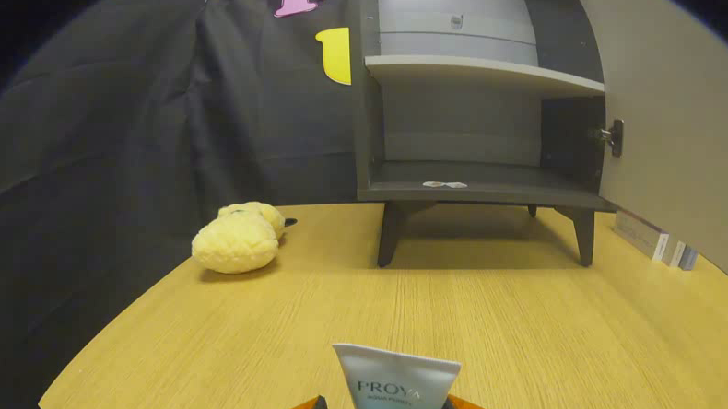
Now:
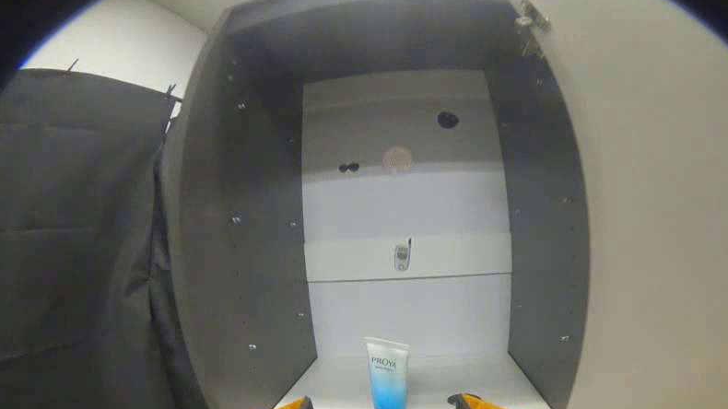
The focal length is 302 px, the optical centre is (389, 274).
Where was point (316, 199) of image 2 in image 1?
out of view
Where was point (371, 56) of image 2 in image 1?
out of view
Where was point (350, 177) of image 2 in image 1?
out of view
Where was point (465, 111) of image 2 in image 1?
out of view
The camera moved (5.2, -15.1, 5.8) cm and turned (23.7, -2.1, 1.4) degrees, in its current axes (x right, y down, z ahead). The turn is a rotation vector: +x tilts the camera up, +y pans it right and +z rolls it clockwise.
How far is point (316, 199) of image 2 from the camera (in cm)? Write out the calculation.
Same point in image 1: out of view, so can't triangulate
Estimated depth ≈ 19.7 cm
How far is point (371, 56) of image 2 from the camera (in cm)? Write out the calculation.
Same point in image 1: out of view, so can't triangulate
Estimated depth ≈ 15.3 cm
